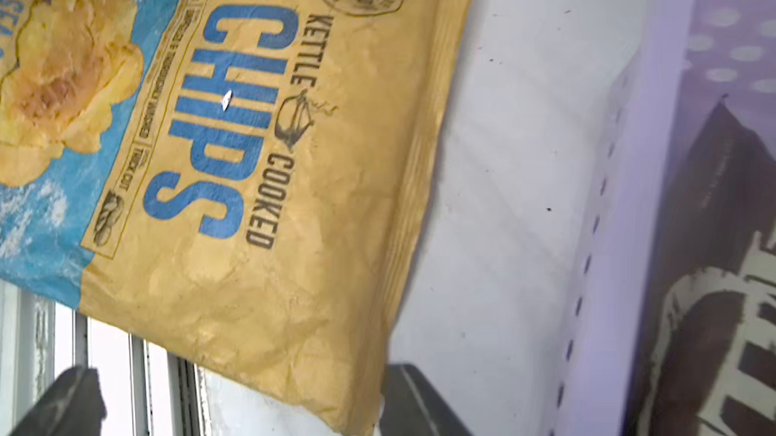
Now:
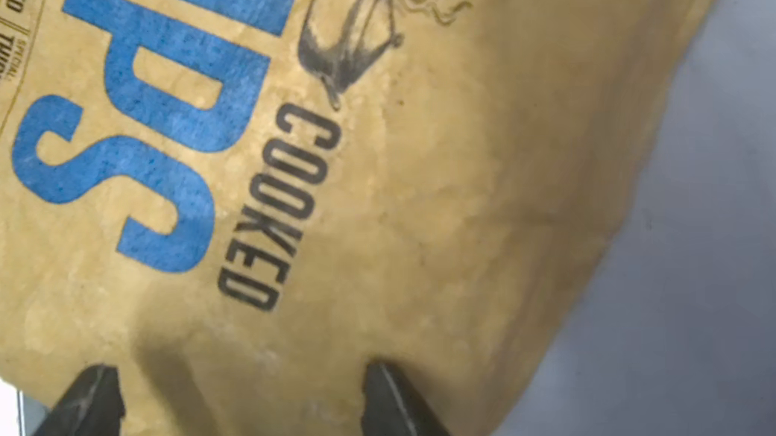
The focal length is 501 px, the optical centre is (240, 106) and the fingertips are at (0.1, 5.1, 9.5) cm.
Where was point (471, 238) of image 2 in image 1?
[354, 201]
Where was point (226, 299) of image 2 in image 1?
[250, 246]
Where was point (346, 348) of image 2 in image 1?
[306, 262]
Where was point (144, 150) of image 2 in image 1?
[211, 185]
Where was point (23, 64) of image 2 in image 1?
[148, 160]
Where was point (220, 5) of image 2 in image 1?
[242, 120]
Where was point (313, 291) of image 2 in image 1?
[289, 234]
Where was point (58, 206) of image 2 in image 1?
[167, 220]
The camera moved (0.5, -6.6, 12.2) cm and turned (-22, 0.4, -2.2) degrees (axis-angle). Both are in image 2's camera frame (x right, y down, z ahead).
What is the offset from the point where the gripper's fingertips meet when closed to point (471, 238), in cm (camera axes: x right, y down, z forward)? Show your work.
In image 1: (354, 201)
Lens distortion: small
Without the rotation = (354, 201) rotated by (22, -0.4, 2.2) degrees = (350, 11)
Disparity in y = 11 - 238 = -227 px
Pixels from centre = 11 - 106 = -95 px
Depth = (focal length × move down - pixels from centre × move ahead) / disparity = (501 × (-6.6) - (-95) × 12.2) / (-227) = (-3306.6 - (-1159)) / (-227) = -2147.6 / (-227) = 9.5 cm
Right of the camera ≈ 4.4 cm
Down from the camera ≈ 2.3 cm
Offset = (right, down, depth) - fingertips = (4.4, 2.3, 9.5) - (0.1, 5.1, 9.5) = (4.3, -2.8, 0.0) cm
Between the fingers? no
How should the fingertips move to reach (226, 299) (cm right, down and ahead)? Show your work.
In image 1: (250, 246)
Lens distortion: small
Without the rotation = (250, 246) rotated by (22, -0.4, 2.2) degrees = (245, 50)
Disparity in y = 50 - 299 = -249 px
Pixels from centre = 50 - 106 = -56 px
Depth = (focal length × move down - pixels from centre × move ahead) / disparity = (501 × (-6.6) - (-56) × 12.2) / (-249) = (-3306.6 - (-683.2)) / (-249) = -2623.4 / (-249) = 10.5 cm
Right of the camera ≈ -0.3 cm
Down from the camera ≈ 3.8 cm
Offset = (right, down, depth) - fingertips = (-0.3, 3.8, 10.5) - (0.1, 5.1, 9.5) = (-0.4, -1.3, 1.0) cm
Between the fingers? no
